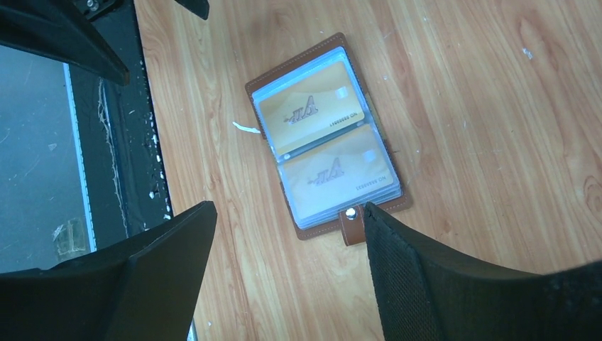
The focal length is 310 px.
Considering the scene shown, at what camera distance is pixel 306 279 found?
276mm

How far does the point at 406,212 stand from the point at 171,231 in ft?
0.651

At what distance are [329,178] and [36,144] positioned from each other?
0.421m

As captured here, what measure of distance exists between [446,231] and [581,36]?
168 mm

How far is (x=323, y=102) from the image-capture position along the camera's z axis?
0.264m

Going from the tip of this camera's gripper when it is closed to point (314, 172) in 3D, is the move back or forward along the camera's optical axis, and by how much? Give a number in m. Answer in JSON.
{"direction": "forward", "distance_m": 0.116}

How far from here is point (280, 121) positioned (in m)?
0.278

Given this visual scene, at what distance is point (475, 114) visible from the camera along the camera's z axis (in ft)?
0.776

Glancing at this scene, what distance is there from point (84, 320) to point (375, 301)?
0.771 ft

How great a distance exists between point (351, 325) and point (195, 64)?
304 mm

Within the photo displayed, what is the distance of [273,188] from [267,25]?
16.4 centimetres

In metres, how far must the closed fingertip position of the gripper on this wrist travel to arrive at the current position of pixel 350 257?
0.138

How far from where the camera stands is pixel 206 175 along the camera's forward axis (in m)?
0.321

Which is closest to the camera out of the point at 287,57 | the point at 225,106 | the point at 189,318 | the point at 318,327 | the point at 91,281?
the point at 91,281

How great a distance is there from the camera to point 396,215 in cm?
25.3

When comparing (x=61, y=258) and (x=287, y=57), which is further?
(x=61, y=258)

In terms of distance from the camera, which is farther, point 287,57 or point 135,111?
point 135,111

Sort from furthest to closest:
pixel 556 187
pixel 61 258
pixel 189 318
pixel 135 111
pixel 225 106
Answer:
pixel 61 258, pixel 135 111, pixel 225 106, pixel 556 187, pixel 189 318

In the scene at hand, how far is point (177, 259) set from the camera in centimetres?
10.5

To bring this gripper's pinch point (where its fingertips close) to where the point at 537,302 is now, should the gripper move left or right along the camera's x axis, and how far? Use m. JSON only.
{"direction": "right", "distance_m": 0.040}

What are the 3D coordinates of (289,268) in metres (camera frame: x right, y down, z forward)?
(-0.008, 0.092, 0.283)

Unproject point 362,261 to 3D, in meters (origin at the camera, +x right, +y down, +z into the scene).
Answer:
(0.055, 0.079, 0.260)

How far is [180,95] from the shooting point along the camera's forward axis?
0.339 m

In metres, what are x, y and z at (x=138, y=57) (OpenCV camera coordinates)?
(-0.193, -0.133, 0.365)

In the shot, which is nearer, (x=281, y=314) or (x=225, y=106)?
(x=281, y=314)

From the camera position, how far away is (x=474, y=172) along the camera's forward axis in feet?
0.769

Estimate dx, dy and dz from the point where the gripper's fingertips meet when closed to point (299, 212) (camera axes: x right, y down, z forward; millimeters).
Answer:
(7, 18, 117)
